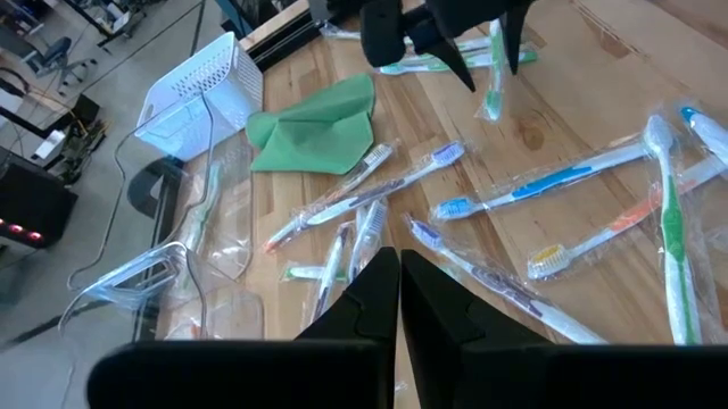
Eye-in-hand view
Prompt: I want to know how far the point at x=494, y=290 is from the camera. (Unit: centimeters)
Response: I'd say 27.2 centimetres.

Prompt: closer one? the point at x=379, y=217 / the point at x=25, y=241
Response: The point at x=379, y=217 is in front.

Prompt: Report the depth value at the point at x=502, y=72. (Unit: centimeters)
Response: Somewhere near 38.3 centimetres.

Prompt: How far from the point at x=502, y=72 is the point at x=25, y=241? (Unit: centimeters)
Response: The distance is about 362.8 centimetres.

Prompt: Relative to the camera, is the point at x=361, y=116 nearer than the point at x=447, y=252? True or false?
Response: False.

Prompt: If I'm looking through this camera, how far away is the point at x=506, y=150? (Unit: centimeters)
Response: Roughly 33.5 centimetres from the viewpoint.

